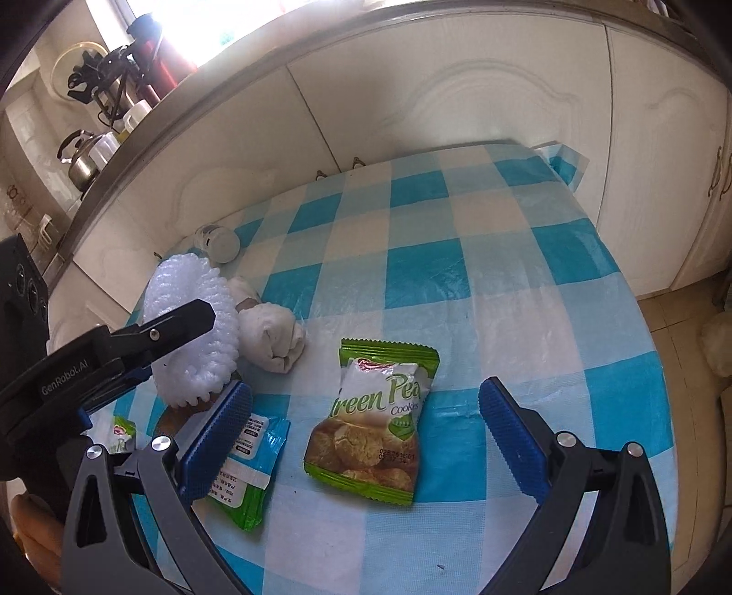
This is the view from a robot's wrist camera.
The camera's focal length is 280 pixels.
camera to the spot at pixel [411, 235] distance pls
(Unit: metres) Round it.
The spot at pixel [411, 235] sits about 0.22 m away.

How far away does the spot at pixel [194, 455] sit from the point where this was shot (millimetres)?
Roughly 62 mm from the viewpoint.

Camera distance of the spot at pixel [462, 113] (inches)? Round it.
Estimated at 10 in.

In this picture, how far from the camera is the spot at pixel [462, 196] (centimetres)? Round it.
Roughly 22 cm.

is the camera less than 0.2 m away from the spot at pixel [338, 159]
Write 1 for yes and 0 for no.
0

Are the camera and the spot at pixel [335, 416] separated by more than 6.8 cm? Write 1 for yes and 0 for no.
1

